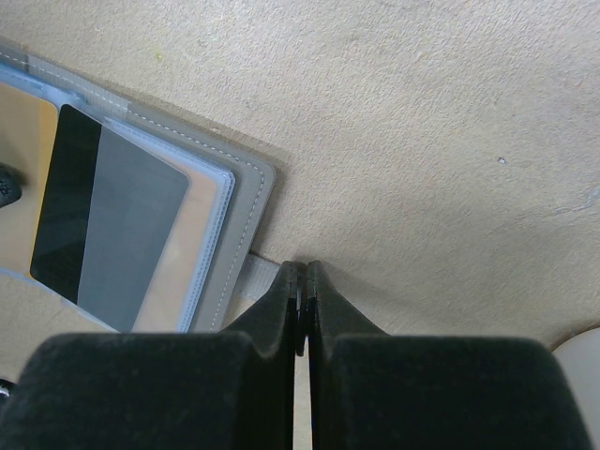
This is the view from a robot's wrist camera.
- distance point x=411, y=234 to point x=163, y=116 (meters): 0.103
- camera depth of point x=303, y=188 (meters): 0.139
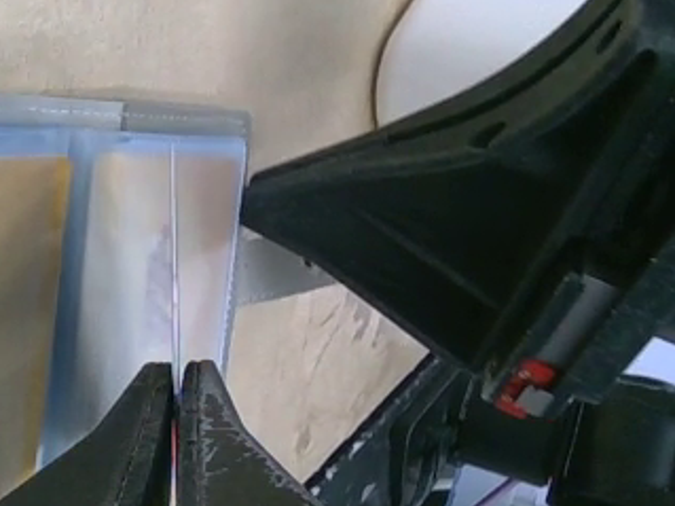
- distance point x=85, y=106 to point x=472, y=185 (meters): 0.092
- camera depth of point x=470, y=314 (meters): 0.222
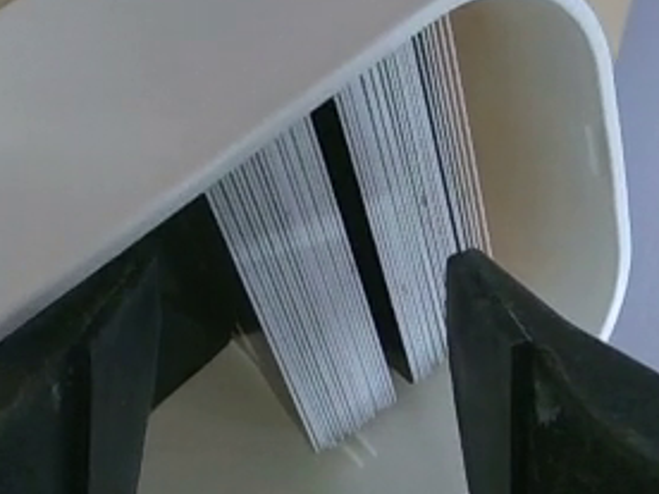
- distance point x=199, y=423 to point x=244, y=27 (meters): 0.100
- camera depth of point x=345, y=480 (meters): 0.186
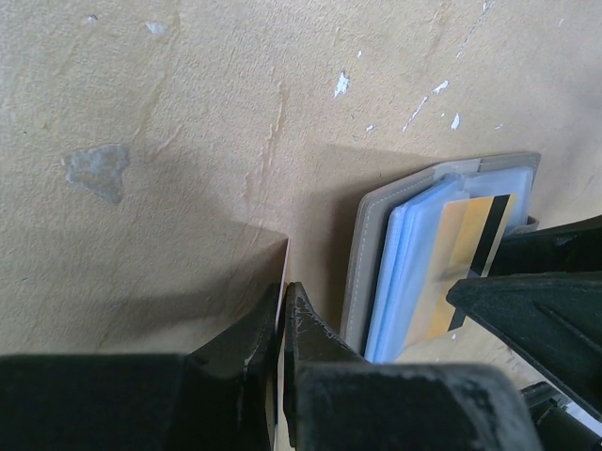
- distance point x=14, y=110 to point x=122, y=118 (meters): 0.024
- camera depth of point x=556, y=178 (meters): 0.251
